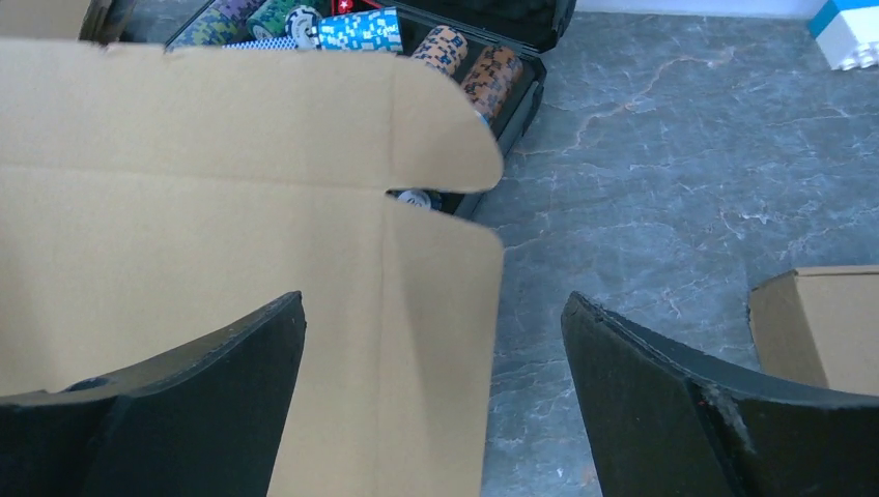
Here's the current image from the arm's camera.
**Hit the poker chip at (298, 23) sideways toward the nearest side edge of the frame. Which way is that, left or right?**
left

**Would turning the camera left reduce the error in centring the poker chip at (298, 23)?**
yes

